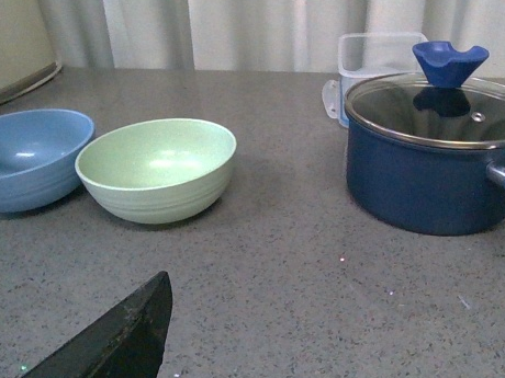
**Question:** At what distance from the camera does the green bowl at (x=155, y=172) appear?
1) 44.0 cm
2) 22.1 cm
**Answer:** 1

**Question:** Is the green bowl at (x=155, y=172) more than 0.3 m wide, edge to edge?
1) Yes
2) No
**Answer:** 2

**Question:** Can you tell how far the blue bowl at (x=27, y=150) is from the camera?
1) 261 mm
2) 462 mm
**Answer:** 2

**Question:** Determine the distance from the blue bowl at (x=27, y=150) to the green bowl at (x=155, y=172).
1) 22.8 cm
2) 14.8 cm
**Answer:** 2

